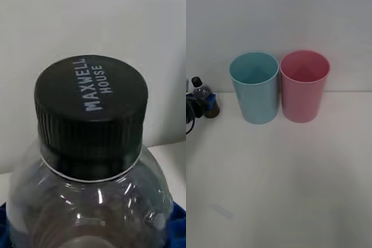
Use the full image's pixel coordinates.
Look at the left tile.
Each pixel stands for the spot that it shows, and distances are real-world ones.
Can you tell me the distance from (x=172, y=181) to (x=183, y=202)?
2.5 centimetres

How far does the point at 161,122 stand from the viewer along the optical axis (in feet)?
0.92

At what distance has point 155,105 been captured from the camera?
10.22 inches

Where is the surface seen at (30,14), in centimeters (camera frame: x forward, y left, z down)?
(16.9, 4.2, -7.4)

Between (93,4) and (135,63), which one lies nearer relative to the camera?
(93,4)

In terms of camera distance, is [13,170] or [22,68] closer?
[22,68]

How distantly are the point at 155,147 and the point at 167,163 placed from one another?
2.5cm

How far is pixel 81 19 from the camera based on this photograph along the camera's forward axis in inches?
7.08

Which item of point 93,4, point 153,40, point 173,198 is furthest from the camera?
point 173,198

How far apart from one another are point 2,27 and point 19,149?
12.5cm

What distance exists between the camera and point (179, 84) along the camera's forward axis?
0.25 m

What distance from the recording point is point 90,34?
189 mm

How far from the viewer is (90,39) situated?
19.1cm

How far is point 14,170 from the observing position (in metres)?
0.27

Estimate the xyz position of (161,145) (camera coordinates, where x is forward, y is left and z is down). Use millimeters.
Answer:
(302, -82, 26)

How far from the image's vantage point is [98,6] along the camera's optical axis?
17.6cm

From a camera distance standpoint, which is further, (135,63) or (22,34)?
(135,63)

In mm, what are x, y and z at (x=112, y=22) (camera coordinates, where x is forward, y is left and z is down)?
(186, -14, -76)

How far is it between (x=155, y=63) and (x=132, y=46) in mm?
30

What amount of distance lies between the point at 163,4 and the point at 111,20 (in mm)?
41

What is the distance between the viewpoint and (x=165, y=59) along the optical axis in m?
0.22

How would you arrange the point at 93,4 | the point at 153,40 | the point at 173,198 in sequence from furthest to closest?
the point at 173,198 → the point at 153,40 → the point at 93,4

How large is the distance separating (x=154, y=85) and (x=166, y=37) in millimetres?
48
